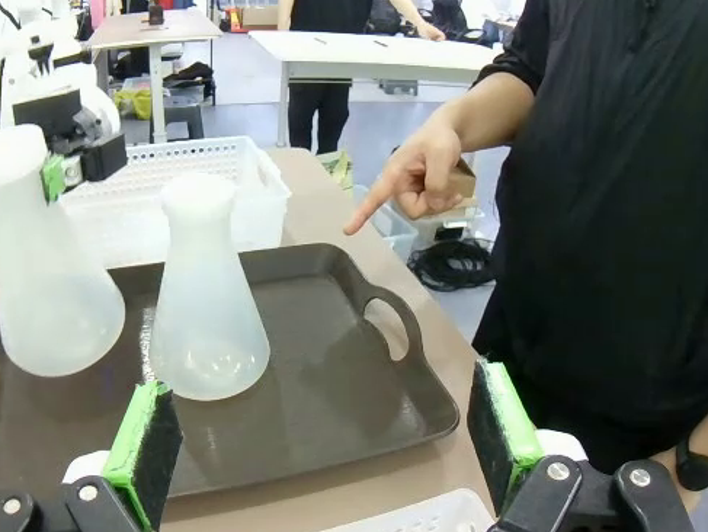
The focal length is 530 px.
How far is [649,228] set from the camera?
39.3 cm

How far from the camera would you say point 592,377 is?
480mm

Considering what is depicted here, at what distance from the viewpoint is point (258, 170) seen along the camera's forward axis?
0.769 metres

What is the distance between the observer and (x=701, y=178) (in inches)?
13.70

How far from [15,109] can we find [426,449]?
432 mm

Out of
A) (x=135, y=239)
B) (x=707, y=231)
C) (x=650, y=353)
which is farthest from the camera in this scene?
(x=135, y=239)

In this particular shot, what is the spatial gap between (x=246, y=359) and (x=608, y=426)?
0.368m

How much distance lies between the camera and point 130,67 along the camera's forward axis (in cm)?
395.4

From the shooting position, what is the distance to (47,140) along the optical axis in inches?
14.02

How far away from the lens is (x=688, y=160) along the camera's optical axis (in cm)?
35.3

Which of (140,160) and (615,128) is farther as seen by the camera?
(140,160)

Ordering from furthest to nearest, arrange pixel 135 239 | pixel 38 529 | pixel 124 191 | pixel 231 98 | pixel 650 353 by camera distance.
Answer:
pixel 231 98 → pixel 124 191 → pixel 135 239 → pixel 650 353 → pixel 38 529

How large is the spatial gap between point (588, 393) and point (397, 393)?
0.198m

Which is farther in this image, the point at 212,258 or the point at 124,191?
the point at 124,191

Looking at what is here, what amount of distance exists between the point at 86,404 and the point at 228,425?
0.454 feet

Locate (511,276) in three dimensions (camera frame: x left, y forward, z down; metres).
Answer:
(-0.176, 0.575, 0.012)

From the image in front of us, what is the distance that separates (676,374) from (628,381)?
50 mm

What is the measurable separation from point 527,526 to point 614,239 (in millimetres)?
403

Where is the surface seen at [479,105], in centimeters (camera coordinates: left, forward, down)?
(-13.6, 54.1, -17.0)

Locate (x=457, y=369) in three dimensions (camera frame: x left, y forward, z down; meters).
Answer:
(-0.104, 0.518, 0.103)

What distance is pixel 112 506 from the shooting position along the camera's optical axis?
85 mm

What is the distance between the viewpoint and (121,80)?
399.5 centimetres

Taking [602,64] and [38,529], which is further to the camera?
[602,64]
